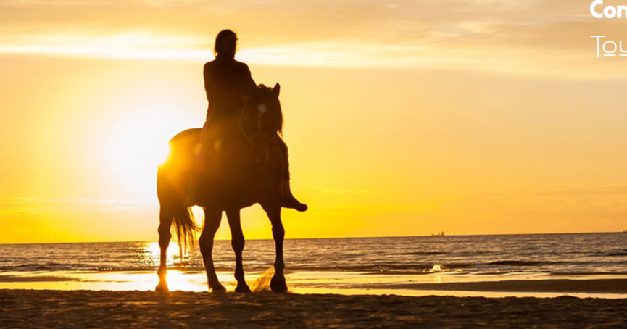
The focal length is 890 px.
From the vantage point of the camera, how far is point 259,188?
13702 millimetres

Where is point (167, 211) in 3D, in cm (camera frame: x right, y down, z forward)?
(-265, 86, 1627)

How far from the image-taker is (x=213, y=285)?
1468cm

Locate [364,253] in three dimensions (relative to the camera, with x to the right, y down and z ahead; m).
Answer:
(3.96, 6.93, 69.74)

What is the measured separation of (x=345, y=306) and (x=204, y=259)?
14.4ft

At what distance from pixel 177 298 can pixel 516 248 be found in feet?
209

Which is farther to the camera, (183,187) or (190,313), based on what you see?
(183,187)

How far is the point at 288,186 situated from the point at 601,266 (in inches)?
1157

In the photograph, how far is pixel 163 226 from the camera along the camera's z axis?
16321 millimetres

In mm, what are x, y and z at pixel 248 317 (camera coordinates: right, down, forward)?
(-727, 1701, 9997)

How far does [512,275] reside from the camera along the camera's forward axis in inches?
1147

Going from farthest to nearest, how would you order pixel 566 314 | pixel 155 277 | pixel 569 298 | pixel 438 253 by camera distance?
pixel 438 253 > pixel 155 277 > pixel 569 298 > pixel 566 314

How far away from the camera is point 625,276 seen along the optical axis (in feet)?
86.8

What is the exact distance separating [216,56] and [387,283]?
10012 millimetres

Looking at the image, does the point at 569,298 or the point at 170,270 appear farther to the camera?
the point at 170,270

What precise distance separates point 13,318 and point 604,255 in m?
50.3

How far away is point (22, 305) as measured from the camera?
12.5 metres

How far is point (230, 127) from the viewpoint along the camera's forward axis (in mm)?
13439

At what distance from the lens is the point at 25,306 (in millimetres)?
12404

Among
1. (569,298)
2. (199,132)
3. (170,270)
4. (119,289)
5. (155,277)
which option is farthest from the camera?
(170,270)

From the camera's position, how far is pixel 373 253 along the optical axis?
6703 centimetres

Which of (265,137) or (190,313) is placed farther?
(265,137)

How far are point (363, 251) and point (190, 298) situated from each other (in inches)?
2592
